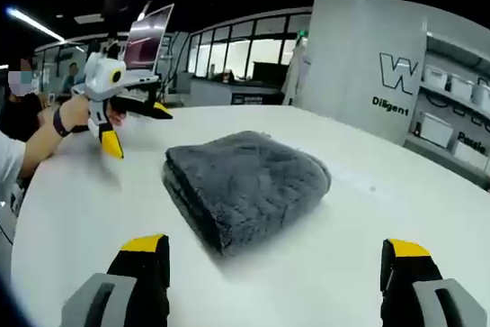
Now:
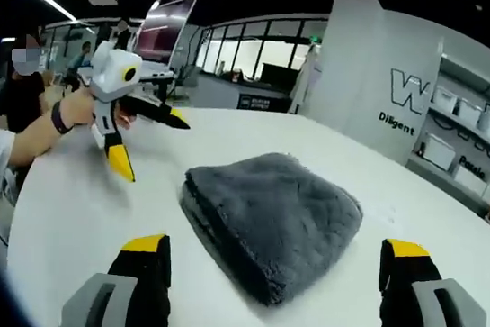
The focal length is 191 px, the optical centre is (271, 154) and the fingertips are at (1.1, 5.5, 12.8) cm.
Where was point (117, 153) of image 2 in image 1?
[109, 137]
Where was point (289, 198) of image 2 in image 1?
[248, 162]
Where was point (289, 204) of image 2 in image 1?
[248, 166]
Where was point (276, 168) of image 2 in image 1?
[242, 140]
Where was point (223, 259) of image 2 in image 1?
[191, 216]
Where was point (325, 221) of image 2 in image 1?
[282, 177]
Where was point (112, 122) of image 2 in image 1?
[105, 116]
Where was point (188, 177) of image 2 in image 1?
[167, 156]
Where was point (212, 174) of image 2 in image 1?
[187, 150]
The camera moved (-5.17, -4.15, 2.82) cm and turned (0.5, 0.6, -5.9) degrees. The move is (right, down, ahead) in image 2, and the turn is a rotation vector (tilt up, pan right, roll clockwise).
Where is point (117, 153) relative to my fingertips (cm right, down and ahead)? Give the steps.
Same point in image 1: (109, 137)
Lens distortion: too large to triangulate
Depth by eye ≈ 16.0 cm
Right of the camera ≈ -17.2 cm
Down from the camera ≈ -0.1 cm
From the fingertips = (right, down, depth) - fingertips = (-17.2, -0.1, 16.0) - (1.1, 5.5, 12.8) = (-18.3, -5.6, 3.2) cm
Between the fingers? no
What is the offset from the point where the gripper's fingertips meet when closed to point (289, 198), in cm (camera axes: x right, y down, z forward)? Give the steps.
Same point in image 1: (248, 162)
Lens distortion: small
Without the rotation = (248, 162) rotated by (-0.5, -0.6, 5.9) degrees = (245, 161)
Disparity in x = 245 - 289 = -44 px
Pixels from centre = 245 - 271 = -26 px
Depth = (focal length × move right - pixels from centre × move ahead) / disparity = (191 × (-5.17) - (-26) × 2.82) / (-44) = (-987.47 - (-73.32)) / (-44) = -914.15 / (-44) = 20.8 cm
Right of the camera ≈ 1.9 cm
Down from the camera ≈ 5.0 cm
From the fingertips = (right, down, depth) - fingertips = (1.9, 5.0, 20.8) - (1.1, 5.5, 12.8) = (0.8, -0.5, 8.0) cm
Between the fingers? no
